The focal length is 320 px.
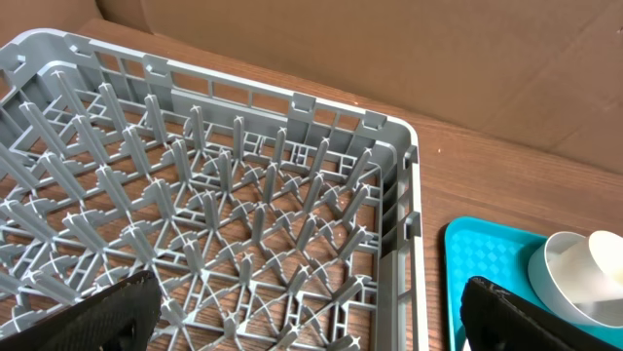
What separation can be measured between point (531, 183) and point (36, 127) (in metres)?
0.729

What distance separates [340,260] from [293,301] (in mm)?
75

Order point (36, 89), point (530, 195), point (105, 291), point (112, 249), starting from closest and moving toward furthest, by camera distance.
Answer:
1. point (105, 291)
2. point (112, 249)
3. point (36, 89)
4. point (530, 195)

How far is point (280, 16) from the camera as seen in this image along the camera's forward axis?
508 mm

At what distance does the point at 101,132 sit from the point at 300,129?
10.29 inches

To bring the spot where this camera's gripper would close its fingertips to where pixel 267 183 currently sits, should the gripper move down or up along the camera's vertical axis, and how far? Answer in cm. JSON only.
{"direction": "up", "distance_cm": 2.5}

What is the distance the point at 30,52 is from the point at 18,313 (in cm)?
30.2

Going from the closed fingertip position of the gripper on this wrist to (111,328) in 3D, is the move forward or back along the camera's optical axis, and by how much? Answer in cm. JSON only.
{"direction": "back", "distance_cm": 2.2}

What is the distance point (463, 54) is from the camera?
18.97 inches

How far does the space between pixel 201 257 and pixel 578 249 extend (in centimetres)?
44.7

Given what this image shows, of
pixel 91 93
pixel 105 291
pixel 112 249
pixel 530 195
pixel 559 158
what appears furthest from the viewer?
pixel 559 158

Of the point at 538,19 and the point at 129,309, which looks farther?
the point at 538,19

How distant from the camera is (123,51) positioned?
388mm

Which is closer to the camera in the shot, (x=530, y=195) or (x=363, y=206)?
(x=363, y=206)

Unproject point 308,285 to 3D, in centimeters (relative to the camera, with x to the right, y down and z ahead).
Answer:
(-0.5, 12.4, 36.1)

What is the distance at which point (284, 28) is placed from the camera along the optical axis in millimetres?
523

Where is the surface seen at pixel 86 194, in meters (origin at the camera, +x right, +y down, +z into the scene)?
(-0.267, 0.021, 0.370)

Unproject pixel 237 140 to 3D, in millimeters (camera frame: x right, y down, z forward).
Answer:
(-96, -45, 406)

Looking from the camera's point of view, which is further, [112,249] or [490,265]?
[490,265]

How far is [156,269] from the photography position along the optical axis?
34.0cm

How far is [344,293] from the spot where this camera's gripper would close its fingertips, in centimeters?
25.0

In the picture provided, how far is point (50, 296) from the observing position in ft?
0.943

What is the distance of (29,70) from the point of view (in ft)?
1.275

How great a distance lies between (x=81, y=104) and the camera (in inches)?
16.75

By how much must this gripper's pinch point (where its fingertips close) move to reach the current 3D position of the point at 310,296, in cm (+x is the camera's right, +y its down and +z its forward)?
(-0.2, 10.1, 25.8)

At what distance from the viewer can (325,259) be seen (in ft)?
1.279

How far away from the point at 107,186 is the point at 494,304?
358 mm
